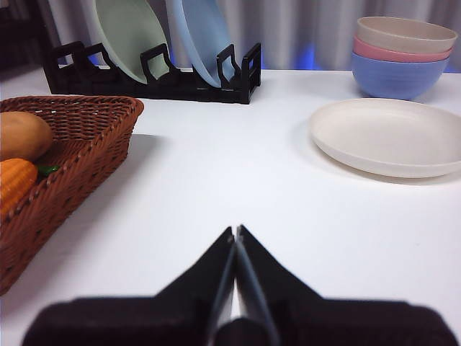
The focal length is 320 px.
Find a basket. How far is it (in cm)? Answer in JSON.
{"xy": [91, 126], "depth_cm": 41.4}
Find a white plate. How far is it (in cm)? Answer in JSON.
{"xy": [379, 136], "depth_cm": 43.0}
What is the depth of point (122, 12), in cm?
60.0
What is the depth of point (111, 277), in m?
0.251
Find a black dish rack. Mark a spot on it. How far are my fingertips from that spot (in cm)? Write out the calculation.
Where the fingertips would meet: at (238, 250), depth ≈ 12.3 cm
Black dish rack: at (81, 78), depth ≈ 61.4 cm
Ahead = object depth - fingertip depth = 61.4 - 12.3 = 49.1 cm
Right of the fingertips ≈ -29.3 cm
Down from the fingertips ≈ -20.5 cm
Straight-line distance = sqrt(ahead^2 + right^2 + down^2) = sqrt(49.1^2 + (-29.3)^2 + (-20.5)^2) = 60.7 cm
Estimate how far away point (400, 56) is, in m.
0.469
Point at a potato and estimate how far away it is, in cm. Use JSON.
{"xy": [26, 136], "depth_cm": 34.0}
